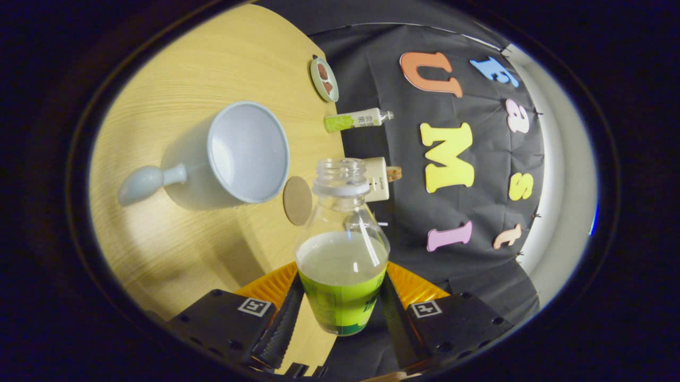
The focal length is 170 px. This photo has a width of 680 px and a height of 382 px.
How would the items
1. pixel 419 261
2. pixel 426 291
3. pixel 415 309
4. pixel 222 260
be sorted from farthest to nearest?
pixel 419 261 > pixel 222 260 > pixel 426 291 > pixel 415 309

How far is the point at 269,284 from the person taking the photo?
94 millimetres

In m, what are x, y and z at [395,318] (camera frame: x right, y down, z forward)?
(0.030, 0.083, 0.070)

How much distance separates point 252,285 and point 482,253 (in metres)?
1.237

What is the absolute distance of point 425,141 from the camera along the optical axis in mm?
647

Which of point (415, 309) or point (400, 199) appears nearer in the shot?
point (415, 309)

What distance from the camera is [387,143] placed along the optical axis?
0.668 meters

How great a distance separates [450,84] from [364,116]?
0.580 m

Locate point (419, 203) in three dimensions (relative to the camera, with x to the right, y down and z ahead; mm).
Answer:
(343, 47, 736)

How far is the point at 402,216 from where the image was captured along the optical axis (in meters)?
0.762

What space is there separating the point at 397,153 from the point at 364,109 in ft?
0.837

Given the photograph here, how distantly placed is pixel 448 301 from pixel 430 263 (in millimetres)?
978

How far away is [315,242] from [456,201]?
836mm

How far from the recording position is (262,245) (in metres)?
0.204

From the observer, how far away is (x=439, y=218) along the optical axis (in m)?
0.741

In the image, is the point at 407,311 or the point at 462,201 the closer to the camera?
the point at 407,311

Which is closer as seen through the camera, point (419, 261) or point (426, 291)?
point (426, 291)

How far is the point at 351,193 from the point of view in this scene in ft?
0.304

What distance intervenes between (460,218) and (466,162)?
328 mm

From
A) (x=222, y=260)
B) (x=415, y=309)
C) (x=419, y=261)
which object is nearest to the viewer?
(x=415, y=309)

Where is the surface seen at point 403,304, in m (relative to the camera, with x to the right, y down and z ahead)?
(0.033, 0.071, 0.073)

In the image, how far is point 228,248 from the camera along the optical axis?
15.0 cm

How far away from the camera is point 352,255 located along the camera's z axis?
3.65 inches
